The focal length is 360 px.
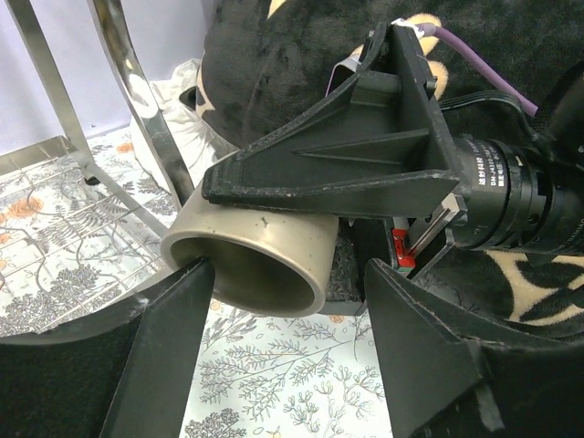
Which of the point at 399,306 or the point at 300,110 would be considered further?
the point at 300,110

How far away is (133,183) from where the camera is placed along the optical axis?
1.729 feet

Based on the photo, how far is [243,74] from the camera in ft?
1.420

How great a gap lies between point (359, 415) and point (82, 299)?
1.019 ft

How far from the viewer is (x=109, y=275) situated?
40.8 centimetres

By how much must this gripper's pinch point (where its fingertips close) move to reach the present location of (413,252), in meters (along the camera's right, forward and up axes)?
(0.055, 0.003, 0.006)

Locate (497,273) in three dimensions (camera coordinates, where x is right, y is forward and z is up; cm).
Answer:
(19.3, 33.3, -4.7)

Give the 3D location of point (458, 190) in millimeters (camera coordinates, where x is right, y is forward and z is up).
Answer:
(63, 134, 13)

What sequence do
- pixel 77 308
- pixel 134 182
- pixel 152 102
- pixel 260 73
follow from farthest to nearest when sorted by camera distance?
pixel 134 182
pixel 260 73
pixel 77 308
pixel 152 102

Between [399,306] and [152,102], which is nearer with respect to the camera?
[399,306]

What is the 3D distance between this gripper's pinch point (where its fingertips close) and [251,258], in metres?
0.022

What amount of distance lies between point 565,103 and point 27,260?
1.689ft

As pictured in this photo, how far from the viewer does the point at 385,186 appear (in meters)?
0.110

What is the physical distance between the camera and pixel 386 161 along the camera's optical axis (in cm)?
13.1

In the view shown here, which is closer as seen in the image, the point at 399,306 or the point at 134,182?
the point at 399,306

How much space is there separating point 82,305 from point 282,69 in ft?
1.106

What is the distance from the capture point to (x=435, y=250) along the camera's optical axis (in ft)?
0.467

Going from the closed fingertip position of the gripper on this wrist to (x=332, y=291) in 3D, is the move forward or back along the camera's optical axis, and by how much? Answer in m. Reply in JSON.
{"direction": "forward", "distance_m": 0.031}

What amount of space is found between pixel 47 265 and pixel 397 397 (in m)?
0.440

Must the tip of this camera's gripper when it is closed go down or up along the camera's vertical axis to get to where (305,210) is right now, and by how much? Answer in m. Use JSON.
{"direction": "up", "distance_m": 0.023}

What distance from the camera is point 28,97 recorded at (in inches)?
21.12

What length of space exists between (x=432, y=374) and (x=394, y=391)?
0.037 meters

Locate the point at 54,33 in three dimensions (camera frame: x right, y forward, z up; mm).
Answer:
(-353, 517, 281)

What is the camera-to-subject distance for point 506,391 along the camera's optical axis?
0.055 meters

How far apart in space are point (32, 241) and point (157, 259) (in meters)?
0.159

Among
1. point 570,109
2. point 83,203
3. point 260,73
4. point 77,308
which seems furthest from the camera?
point 83,203

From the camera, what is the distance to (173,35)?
2.129 feet
